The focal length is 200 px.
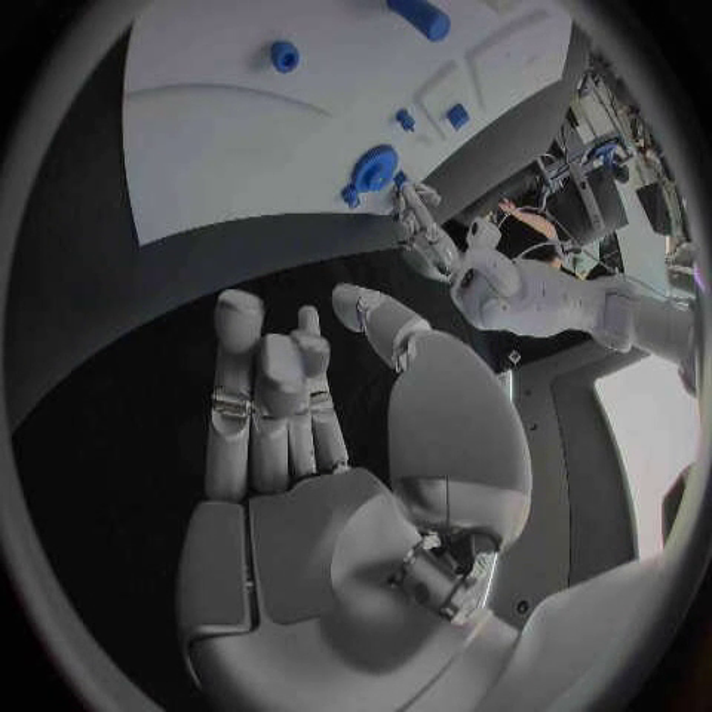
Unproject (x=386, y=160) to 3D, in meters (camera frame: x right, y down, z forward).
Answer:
(0.041, -0.177, 0.185)

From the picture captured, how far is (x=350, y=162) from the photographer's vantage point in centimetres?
18.5

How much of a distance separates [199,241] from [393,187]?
28.5 centimetres

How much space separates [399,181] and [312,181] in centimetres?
13.9

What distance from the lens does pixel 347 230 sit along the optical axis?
0.37 meters

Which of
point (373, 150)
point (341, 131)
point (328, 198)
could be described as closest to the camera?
point (341, 131)

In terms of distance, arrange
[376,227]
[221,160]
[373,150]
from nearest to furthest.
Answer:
[221,160] → [373,150] → [376,227]

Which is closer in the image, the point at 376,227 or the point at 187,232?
the point at 187,232

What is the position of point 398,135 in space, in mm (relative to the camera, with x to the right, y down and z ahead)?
(54, -199, 172)

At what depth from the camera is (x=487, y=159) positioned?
0.31 m

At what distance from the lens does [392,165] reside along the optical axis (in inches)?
7.67

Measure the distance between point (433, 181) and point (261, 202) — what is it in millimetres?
347

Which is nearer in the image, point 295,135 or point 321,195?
point 295,135

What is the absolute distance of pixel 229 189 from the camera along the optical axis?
0.431ft

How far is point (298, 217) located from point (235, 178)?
121 millimetres

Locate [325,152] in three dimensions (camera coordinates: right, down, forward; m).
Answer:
(-0.024, -0.157, 0.155)

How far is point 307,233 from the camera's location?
0.956 feet

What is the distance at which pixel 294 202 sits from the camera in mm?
201

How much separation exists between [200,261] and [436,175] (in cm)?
41.5

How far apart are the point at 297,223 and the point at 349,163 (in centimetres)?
10.0

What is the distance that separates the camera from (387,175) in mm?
206

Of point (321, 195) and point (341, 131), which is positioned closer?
point (341, 131)

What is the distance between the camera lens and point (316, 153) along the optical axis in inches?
5.96
